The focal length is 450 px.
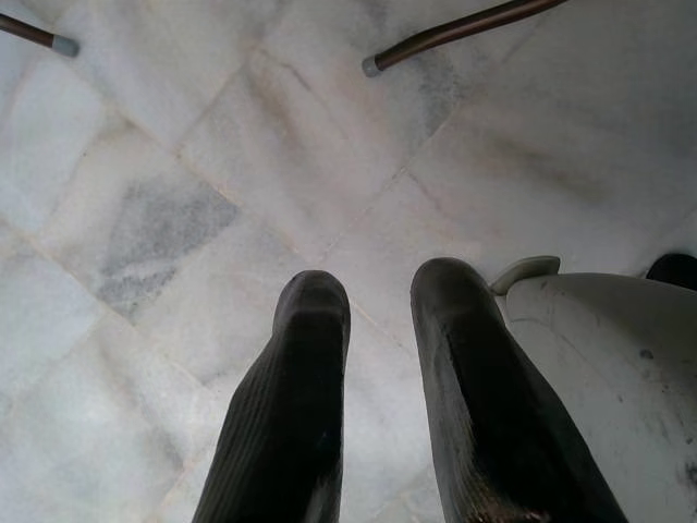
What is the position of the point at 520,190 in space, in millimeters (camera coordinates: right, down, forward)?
(233, -97, 623)

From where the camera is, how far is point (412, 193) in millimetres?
640

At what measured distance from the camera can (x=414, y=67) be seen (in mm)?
627

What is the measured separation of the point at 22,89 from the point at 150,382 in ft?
1.670

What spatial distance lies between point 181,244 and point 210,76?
257 millimetres

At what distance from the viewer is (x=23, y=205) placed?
0.716 meters

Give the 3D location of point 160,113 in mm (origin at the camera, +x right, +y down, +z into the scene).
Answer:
(-296, -223, 676)

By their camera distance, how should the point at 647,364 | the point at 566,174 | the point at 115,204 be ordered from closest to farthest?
the point at 647,364 < the point at 566,174 < the point at 115,204

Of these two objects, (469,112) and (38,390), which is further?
(38,390)

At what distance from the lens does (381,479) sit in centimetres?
66.7

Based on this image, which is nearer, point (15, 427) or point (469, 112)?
point (469, 112)

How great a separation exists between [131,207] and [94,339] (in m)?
0.225

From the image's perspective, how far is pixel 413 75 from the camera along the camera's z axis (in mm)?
628

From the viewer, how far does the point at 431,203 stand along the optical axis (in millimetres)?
638

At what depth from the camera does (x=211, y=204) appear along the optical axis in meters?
0.675

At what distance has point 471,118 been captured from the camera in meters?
0.624

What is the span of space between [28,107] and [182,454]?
60.7 centimetres

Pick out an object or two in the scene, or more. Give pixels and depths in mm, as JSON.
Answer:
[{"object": "floor tiles", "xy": [164, 219], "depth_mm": 686}]
